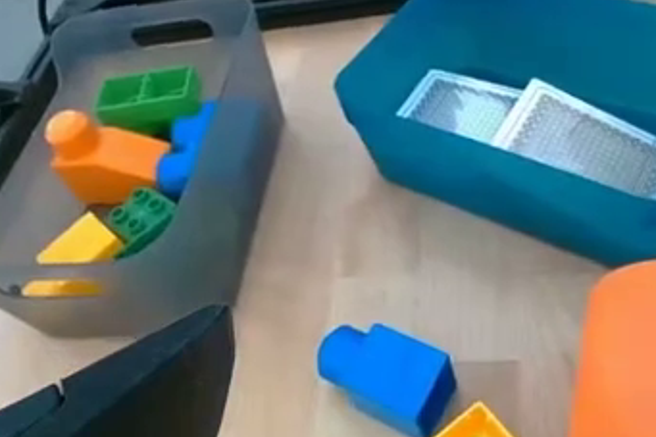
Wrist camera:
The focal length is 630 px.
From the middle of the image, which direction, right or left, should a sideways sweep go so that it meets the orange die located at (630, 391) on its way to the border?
right

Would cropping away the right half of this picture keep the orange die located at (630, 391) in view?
no

